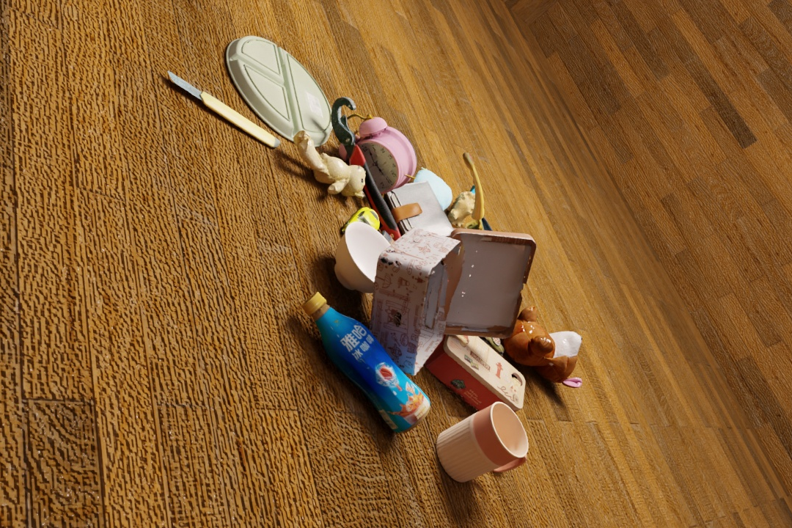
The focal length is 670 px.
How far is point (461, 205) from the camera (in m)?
1.463
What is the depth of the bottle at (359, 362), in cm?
89.6
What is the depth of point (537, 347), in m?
1.265
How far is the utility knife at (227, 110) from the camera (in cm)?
100.9
